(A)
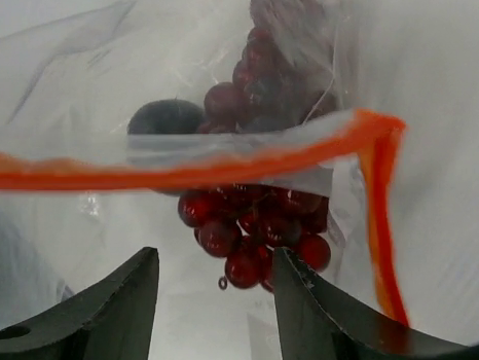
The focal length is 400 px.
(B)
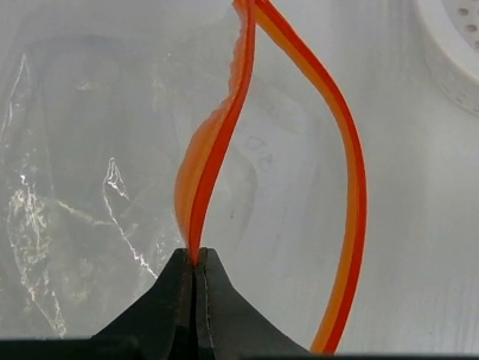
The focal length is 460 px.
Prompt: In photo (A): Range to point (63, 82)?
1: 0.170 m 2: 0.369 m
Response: 2

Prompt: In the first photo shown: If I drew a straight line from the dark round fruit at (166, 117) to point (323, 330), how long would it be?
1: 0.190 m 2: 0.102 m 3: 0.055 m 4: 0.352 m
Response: 1

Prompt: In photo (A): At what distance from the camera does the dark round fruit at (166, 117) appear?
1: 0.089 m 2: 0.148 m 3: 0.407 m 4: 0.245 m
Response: 4

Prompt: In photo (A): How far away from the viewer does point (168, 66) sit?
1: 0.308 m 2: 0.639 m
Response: 1

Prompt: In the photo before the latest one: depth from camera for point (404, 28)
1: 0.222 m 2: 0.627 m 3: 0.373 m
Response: 1

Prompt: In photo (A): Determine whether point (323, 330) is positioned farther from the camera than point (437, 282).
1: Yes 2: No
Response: 2

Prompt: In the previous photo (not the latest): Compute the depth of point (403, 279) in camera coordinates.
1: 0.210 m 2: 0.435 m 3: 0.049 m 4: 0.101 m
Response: 1

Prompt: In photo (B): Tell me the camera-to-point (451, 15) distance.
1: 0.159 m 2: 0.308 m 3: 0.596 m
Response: 2

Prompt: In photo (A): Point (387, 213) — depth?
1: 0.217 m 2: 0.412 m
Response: 1

